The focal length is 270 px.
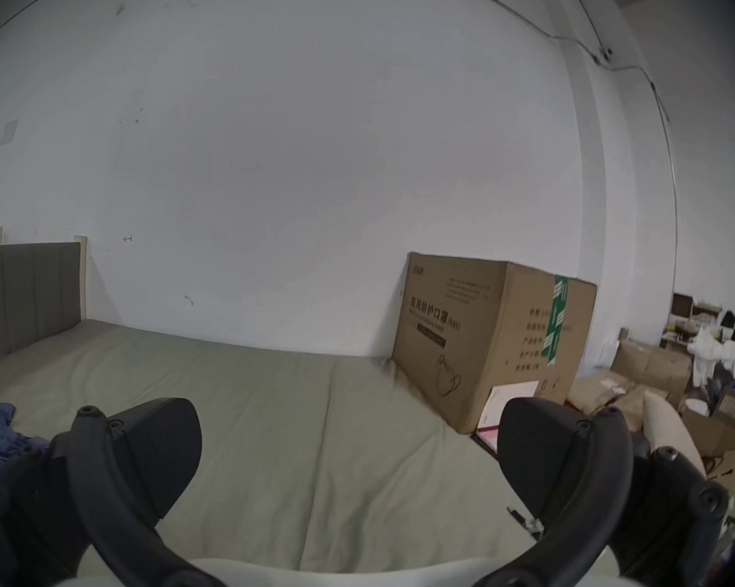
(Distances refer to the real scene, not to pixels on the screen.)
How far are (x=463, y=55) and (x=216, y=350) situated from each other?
6.439 feet

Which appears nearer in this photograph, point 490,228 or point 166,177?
point 166,177

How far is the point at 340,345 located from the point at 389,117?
1.063 metres

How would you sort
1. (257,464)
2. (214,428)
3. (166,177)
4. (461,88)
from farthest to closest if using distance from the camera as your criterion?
(461,88)
(166,177)
(214,428)
(257,464)

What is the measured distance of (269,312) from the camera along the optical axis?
3.498 ft

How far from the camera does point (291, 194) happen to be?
1008 mm

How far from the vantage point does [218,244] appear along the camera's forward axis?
3.142 feet

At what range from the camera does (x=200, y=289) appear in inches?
37.96

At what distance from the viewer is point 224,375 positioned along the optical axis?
0.764m

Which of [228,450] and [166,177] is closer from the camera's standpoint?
[228,450]

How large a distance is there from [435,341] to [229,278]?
2.724 feet

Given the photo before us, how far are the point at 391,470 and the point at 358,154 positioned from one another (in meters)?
1.126

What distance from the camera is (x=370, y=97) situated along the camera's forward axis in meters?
1.007

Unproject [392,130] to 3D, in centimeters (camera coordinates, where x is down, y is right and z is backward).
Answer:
(-73.2, 12.5, -106.6)

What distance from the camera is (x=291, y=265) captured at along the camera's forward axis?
1.062 metres

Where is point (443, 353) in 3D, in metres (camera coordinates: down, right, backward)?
(0.199, 0.251, -0.857)

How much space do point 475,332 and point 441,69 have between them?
4.349 ft

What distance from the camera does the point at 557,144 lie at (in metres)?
1.356

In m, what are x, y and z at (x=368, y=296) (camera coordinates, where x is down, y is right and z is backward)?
(0.012, 0.007, -1.184)

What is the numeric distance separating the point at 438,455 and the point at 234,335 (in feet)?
2.941

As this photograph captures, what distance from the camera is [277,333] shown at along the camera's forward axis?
1.091m

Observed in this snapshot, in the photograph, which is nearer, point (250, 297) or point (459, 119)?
point (250, 297)

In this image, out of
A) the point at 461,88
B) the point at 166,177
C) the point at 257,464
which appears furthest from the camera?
the point at 461,88
